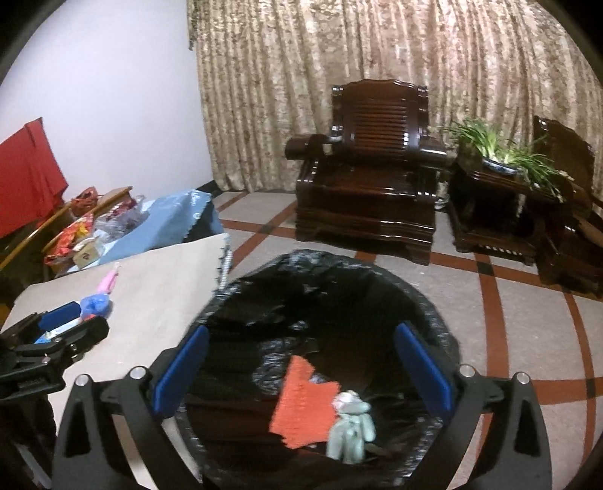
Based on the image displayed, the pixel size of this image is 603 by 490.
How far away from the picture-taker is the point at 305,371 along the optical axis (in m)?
0.323

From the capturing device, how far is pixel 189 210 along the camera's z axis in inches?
36.98

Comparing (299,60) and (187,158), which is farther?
(187,158)

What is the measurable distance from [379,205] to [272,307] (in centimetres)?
89.6

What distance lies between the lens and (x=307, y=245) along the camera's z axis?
1.388 meters

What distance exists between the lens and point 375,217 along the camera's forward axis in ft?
3.686

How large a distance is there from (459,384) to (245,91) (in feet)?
8.011

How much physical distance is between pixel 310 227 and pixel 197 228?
64.8cm

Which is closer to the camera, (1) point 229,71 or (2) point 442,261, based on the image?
(2) point 442,261

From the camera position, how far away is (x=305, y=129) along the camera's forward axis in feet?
6.030

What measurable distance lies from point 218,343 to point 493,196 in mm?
1396

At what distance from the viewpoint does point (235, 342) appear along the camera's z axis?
1.073ft

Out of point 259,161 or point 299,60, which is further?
point 259,161

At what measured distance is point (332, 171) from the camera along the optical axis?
1391 mm

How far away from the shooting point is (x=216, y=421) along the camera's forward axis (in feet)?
0.693

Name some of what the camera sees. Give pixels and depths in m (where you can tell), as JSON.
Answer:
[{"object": "dark wooden armchair", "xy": [369, 199], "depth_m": 1.087}, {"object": "blue bag", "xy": [96, 305]}, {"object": "black liner", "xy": [433, 309], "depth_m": 0.247}, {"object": "green plant", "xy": [505, 158]}, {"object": "pale green glove", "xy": [350, 433]}]

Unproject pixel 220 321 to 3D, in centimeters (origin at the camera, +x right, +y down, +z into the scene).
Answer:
(-11.6, 9.3, 30.9)

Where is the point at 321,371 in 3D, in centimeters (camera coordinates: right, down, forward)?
(3.2, 18.1, 33.6)
